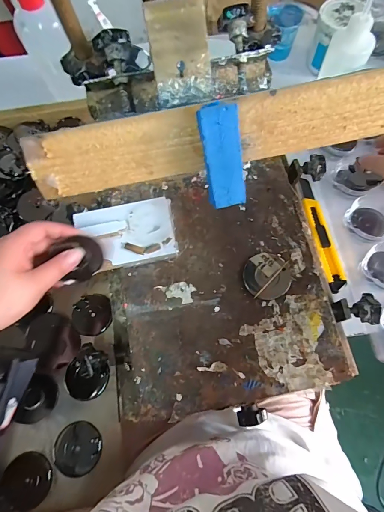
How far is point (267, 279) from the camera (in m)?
0.36
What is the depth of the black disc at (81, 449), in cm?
35.5
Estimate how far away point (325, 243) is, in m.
0.44
